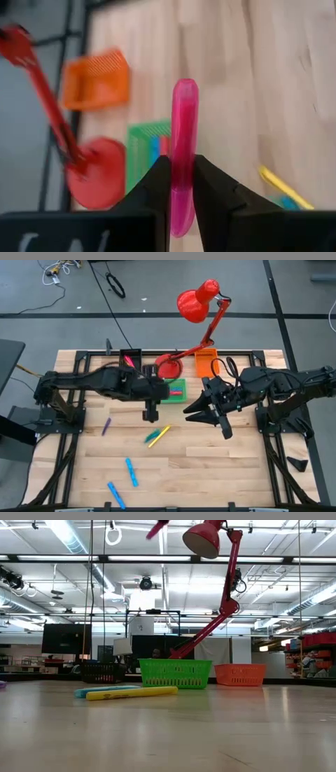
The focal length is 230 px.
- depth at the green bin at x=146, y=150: 43.9 centimeters.
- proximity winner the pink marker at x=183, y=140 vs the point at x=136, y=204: The point at x=136, y=204.
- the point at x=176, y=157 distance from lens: 9.6 centimeters.
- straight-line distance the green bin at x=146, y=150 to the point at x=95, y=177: 11.9 centimeters.
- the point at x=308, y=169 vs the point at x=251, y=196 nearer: The point at x=251, y=196.
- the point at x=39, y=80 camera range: 34.5 centimeters.
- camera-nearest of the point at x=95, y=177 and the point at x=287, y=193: The point at x=287, y=193.
